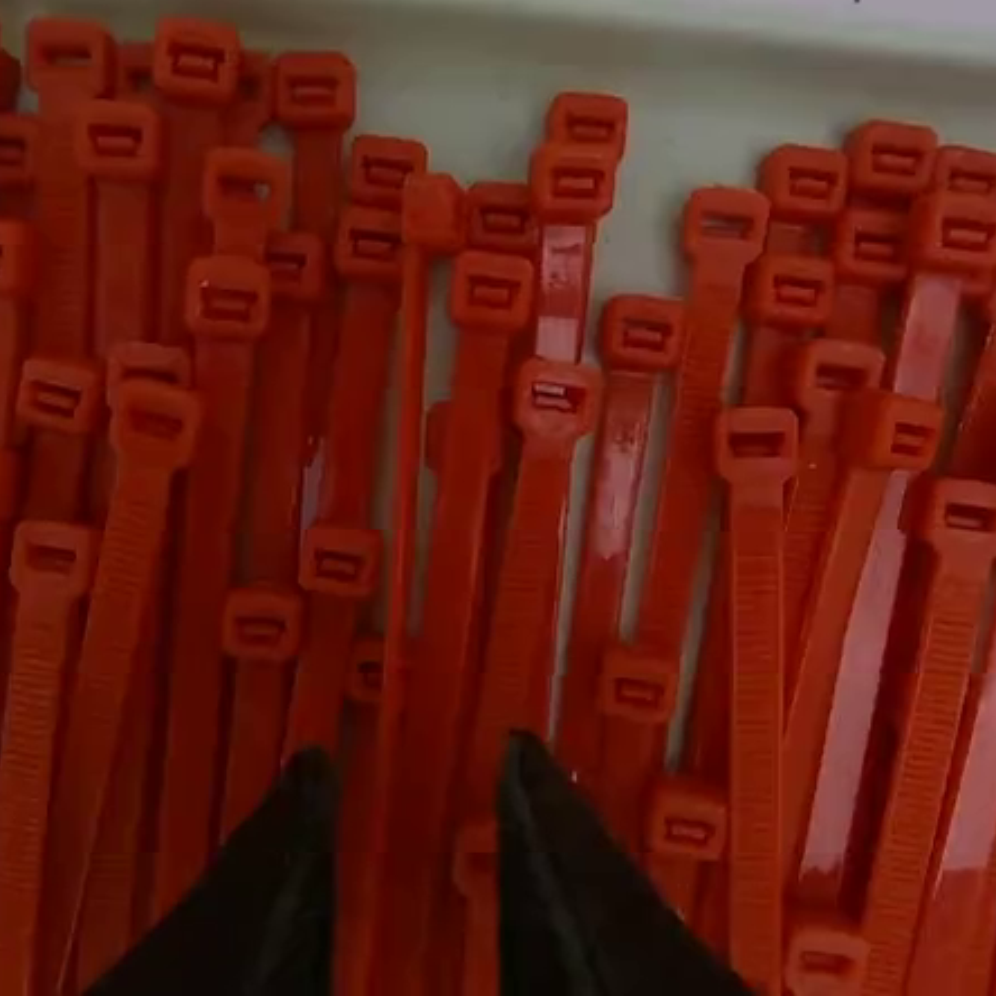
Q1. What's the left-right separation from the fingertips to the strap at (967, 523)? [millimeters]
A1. right by 65

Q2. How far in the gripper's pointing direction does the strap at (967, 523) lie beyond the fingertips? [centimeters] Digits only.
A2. 1.9

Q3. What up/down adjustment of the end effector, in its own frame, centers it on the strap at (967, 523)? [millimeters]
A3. up by 21

